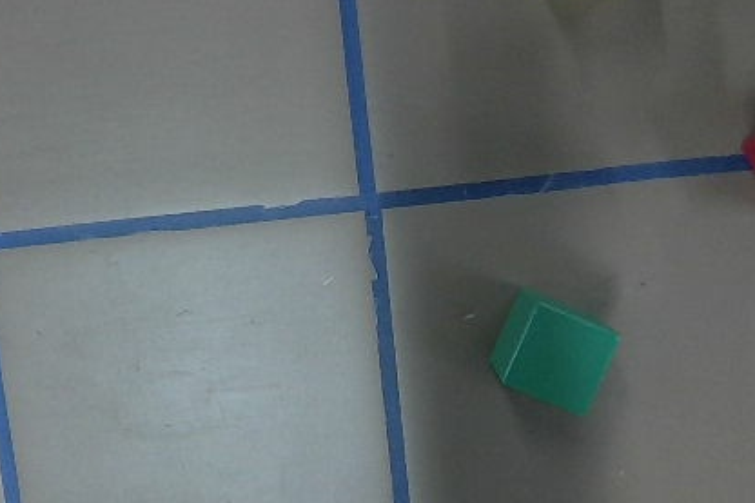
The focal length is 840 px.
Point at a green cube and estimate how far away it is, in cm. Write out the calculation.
Position in the image: (552, 355)
Opposite edges: (502, 330), (603, 376)
Size in pixels = sqrt((603 - 502)^2 + (376 - 330)^2) = 111 px
Actual size ≈ 5.9 cm
Distance from the camera = focal length * actual size / size in pixels = 840 * 5.9 / 111 = 44.6 cm
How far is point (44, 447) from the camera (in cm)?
52.1
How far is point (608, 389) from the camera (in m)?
0.50
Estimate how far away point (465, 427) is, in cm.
51.0
